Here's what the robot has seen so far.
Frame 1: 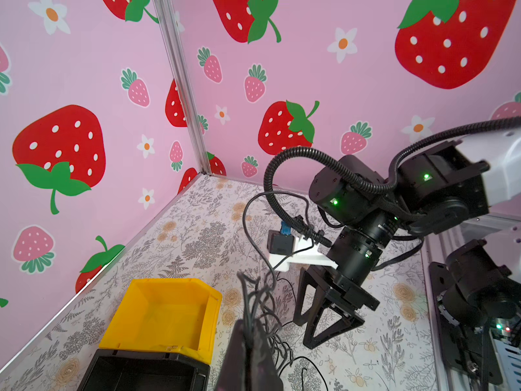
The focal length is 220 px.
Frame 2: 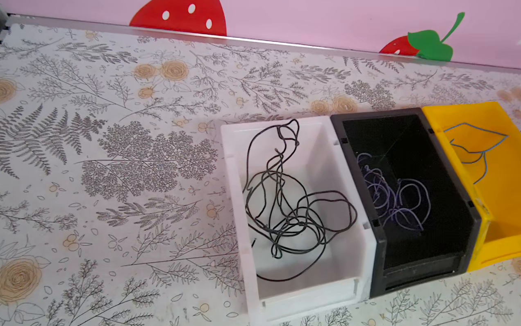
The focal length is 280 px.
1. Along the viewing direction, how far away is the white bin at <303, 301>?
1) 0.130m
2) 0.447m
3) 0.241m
3) 0.241m
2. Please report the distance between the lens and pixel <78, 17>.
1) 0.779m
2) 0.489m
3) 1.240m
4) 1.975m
2) 0.489m
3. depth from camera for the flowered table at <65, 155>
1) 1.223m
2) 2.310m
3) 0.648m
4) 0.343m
4) 0.343m
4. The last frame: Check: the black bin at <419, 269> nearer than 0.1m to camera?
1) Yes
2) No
2) No
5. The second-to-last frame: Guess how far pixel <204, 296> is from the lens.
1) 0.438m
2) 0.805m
1) 0.438m
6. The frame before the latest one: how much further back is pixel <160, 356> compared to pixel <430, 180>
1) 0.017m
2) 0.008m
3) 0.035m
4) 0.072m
4) 0.072m
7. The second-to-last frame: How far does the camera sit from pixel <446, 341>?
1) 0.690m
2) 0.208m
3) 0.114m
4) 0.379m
4) 0.379m
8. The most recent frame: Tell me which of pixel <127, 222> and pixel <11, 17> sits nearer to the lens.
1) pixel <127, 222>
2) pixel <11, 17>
1) pixel <127, 222>
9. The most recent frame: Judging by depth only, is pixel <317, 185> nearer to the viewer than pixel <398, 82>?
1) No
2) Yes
2) Yes
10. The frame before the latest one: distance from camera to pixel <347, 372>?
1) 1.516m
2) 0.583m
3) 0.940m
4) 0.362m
4) 0.362m
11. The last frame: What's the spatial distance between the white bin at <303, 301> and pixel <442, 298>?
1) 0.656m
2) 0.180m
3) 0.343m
2) 0.180m
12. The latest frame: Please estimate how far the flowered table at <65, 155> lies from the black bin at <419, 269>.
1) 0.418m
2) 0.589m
1) 0.418m
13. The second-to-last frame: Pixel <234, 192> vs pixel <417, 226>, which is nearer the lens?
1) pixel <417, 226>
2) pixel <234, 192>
1) pixel <417, 226>
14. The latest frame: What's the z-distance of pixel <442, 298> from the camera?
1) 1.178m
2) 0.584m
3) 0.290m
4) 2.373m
3) 0.290m
